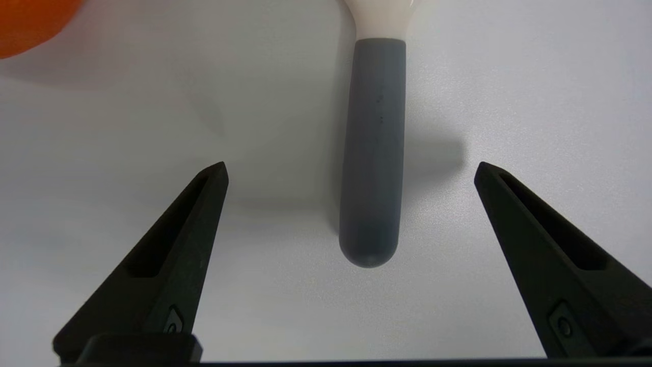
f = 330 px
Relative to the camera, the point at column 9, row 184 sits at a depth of 5 inches.
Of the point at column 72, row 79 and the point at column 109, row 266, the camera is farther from the point at column 109, row 266.
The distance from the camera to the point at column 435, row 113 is 5 inches.
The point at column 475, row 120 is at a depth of 5 inches.
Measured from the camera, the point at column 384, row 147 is 5 inches away.
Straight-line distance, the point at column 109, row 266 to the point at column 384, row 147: 5 inches.
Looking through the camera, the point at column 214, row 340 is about 6 inches away.
